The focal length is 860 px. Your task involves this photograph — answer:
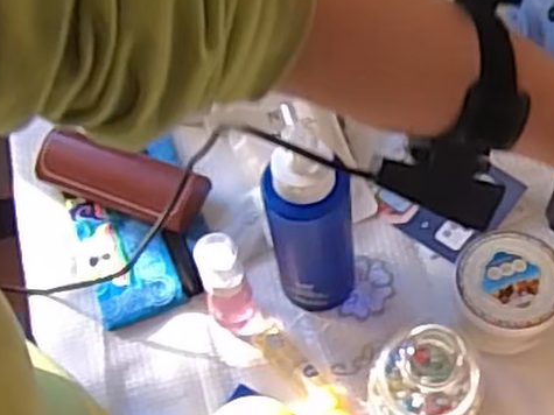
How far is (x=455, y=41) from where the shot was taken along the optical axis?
40.2 centimetres

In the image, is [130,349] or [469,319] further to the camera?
[130,349]

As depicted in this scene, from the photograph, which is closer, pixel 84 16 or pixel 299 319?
pixel 84 16

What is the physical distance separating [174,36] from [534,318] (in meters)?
0.43

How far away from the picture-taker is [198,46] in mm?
337

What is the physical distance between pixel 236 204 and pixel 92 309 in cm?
15.7

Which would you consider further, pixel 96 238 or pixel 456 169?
pixel 96 238

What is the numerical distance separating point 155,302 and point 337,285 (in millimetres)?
159

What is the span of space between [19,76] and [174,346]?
45.9 cm

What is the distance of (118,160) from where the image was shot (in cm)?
79.1

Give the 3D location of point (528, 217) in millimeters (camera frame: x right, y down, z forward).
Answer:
(227, 9, 769)

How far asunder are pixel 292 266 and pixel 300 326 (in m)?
0.07

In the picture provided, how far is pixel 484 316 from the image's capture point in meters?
0.66

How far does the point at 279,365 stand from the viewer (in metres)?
0.71

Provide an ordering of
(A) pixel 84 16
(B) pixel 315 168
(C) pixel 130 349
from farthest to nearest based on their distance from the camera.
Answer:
(C) pixel 130 349 > (B) pixel 315 168 > (A) pixel 84 16

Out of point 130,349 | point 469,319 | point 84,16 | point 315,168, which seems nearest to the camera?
point 84,16

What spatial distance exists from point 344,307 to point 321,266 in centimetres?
6.7

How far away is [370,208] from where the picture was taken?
0.78m

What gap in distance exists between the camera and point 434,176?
1.470ft

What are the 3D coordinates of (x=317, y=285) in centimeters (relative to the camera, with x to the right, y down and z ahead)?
(3.3, 6.4, 69.6)

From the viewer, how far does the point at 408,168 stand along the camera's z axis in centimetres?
44.7

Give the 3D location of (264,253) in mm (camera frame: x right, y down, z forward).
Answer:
(-11, 42, 770)

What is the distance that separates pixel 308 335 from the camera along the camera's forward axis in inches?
28.38
